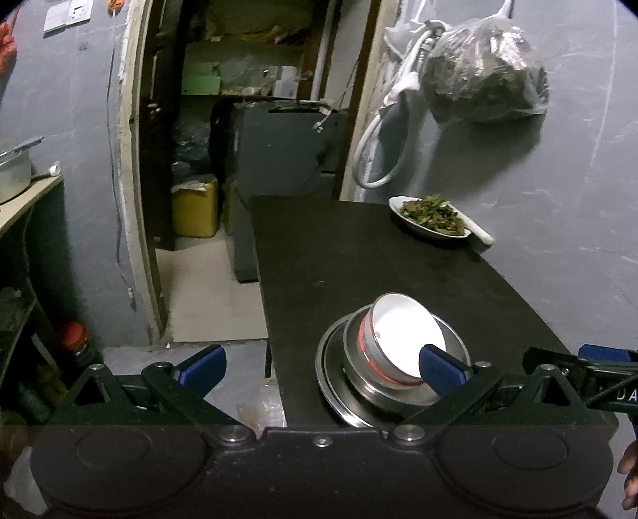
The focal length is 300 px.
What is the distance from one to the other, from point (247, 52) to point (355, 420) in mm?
2158

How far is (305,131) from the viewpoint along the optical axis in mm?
1142

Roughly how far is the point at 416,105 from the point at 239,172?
77.8cm

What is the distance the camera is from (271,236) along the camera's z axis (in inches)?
20.04

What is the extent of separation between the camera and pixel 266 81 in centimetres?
172.8

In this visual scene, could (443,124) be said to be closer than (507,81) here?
No

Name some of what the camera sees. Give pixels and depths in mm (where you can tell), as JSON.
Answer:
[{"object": "white stick", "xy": [477, 232], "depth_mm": 608}, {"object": "white bowl", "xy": [403, 339], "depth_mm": 260}, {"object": "metal plate", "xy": [331, 371], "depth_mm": 267}, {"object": "black table", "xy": [359, 260], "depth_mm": 498}, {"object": "metal bowl", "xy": [453, 347]}]

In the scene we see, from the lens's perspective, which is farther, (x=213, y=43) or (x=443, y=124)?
(x=213, y=43)

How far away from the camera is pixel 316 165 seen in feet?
4.12

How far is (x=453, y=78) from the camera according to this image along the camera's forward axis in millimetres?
454

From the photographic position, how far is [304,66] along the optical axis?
169.0 centimetres

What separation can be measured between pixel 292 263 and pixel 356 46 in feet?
4.86

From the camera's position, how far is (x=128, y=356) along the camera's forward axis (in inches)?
41.17

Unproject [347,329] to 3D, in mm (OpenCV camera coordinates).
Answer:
(23, 51, 272)

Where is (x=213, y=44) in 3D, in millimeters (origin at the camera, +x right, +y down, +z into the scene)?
(-727, -1522, 1447)

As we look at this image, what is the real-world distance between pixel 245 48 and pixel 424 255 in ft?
6.27

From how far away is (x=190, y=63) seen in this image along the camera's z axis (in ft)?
4.86
